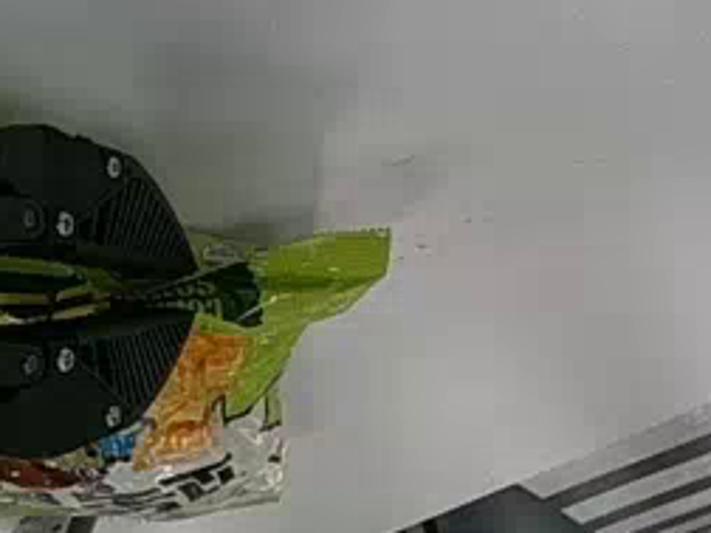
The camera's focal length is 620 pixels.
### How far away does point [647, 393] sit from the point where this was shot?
0.477 metres

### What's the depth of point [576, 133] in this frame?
0.252 metres

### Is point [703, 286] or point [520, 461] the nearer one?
point [703, 286]

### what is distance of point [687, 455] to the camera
3.356 metres

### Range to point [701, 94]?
0.247 metres

